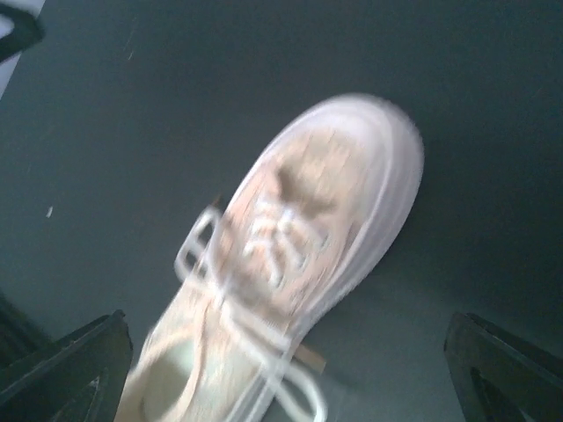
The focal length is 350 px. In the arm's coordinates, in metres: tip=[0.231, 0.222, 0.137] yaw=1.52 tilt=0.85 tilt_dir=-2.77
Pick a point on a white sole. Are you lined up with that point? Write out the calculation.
White sole: at (378, 233)
Spot straight below the gripper: (377, 324)
Offset right in the picture ≈ 0.012 m
Offset up in the picture ≈ 0.048 m
Picture right, in the arm's axes = (cos(yaw), sin(yaw)) = (cos(1.52), sin(1.52)) = (0.051, 0.999)
Picture up, in the arm's axes = (-sin(yaw), cos(yaw)) = (-0.999, 0.051)
Move = offset right × picture right + offset up × picture up = 0.012 × (0.051, 0.999) + 0.048 × (-0.999, 0.051) = (-0.047, 0.014) m
Goal = tip + move = (0.231, 0.222) + (-0.047, 0.014) = (0.184, 0.236) m
Distance to move = √((-0.047)² + 0.014²) = 0.049 m
Lined up (within 0.02 m)? 0.049 ≥ 0.02, so no
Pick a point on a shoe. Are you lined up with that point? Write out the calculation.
Shoe: at (319, 208)
Spot straight below the gripper: (377, 324)
Offset right in the picture ≈ -0.022 m
Offset up in the picture ≈ 0.067 m
Picture right, in the arm's axes = (cos(yaw), sin(yaw)) = (cos(1.52), sin(1.52)) = (0.051, 0.999)
Picture up, in the arm's axes = (-sin(yaw), cos(yaw)) = (-0.999, 0.051)
Move = offset right × picture right + offset up × picture up = -0.022 × (0.051, 0.999) + 0.067 × (-0.999, 0.051) = (-0.068, -0.019) m
Goal = tip + move = (0.231, 0.222) + (-0.068, -0.019) = (0.163, 0.203) m
Distance to move = √((-0.068)² + (-0.019)²) = 0.071 m
Lined up (within 0.02 m)? 0.071 ≥ 0.02, so no
